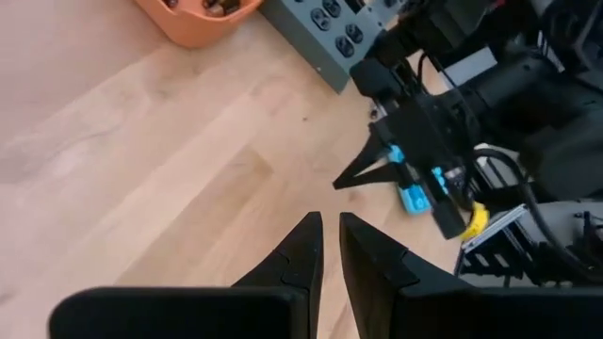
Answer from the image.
- approach-axis distance from the gripper tips to the orange bin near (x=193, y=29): 24 cm.
- the orange bin side relative to gripper (left/right): Left.
- the orange bin vert. offset from the gripper axis, wrist cam: 9 cm up.
